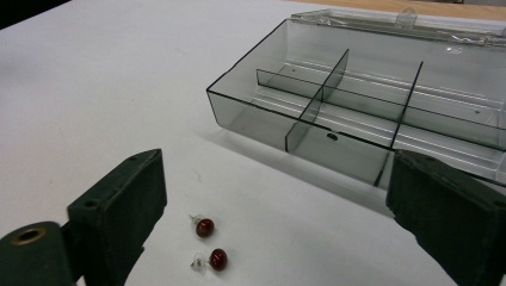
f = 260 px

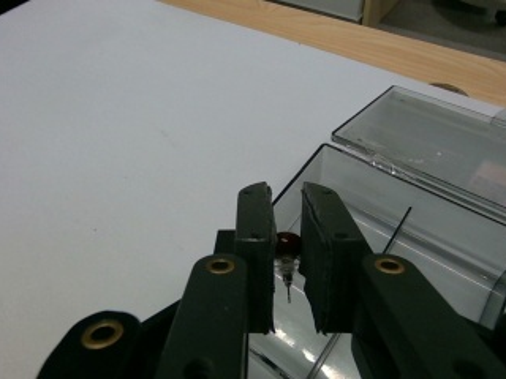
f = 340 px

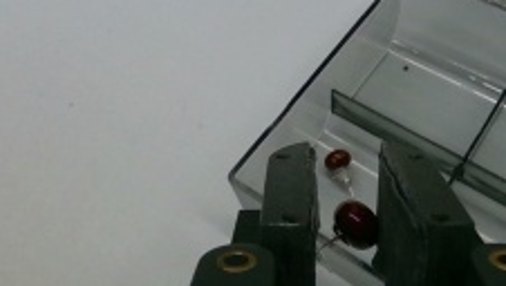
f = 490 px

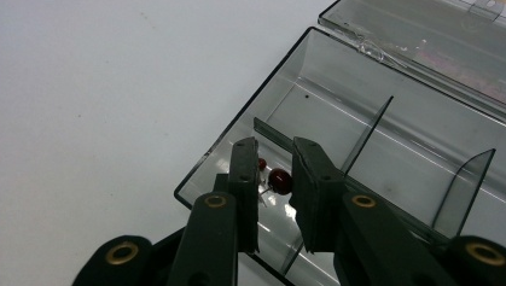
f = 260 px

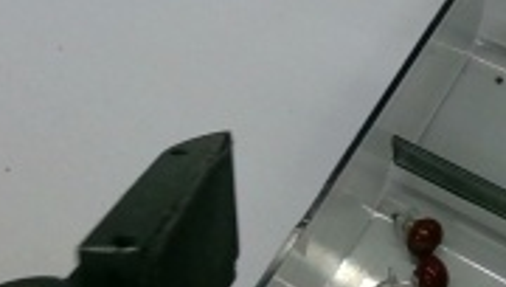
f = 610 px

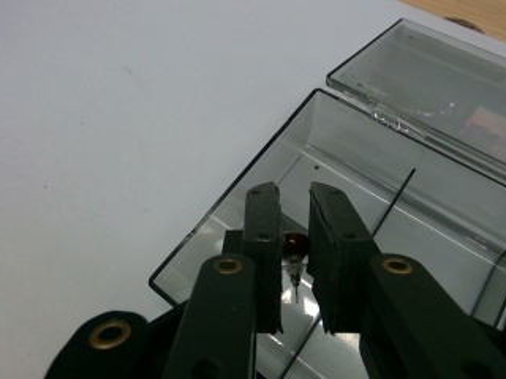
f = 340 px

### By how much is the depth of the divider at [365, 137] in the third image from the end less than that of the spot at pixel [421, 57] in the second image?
19.9 cm.

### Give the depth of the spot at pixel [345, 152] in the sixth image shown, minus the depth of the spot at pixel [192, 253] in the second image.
-3.4 cm.

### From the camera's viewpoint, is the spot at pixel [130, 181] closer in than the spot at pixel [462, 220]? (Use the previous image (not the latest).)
Nope.

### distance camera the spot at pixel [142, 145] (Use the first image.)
Roughly 21.5 cm.

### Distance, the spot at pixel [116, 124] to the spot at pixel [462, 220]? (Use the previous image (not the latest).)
Roughly 11.8 cm.

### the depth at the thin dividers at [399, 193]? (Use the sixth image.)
Roughly 17.0 cm.

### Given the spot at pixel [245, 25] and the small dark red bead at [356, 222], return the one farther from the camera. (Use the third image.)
The spot at pixel [245, 25].

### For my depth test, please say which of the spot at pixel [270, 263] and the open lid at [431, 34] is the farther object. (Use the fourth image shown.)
The open lid at [431, 34].

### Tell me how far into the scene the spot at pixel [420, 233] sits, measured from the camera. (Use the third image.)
Roughly 7.3 cm.

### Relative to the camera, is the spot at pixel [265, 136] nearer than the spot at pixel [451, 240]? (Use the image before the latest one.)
Nope.

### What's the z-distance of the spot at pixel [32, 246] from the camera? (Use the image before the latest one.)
Roughly 20.3 cm.

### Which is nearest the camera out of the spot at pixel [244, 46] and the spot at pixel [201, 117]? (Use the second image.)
The spot at pixel [201, 117].

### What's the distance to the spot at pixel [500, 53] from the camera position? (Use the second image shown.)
Roughly 125.2 cm.

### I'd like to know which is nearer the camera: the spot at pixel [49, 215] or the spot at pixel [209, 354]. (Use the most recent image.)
The spot at pixel [209, 354].

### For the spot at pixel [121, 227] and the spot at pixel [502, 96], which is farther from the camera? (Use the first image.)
The spot at pixel [502, 96].

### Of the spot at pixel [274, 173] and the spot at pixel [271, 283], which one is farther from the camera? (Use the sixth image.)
The spot at pixel [274, 173].

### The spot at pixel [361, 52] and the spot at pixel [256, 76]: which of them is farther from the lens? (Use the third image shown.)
The spot at pixel [256, 76].

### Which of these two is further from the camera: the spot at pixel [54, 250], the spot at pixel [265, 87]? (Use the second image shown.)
The spot at pixel [265, 87].

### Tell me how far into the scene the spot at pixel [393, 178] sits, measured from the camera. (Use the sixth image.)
Roughly 18.4 cm.

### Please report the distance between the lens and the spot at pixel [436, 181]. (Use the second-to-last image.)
Roughly 16.7 cm.

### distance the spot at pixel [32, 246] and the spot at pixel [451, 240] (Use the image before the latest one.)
Roughly 12.7 cm.

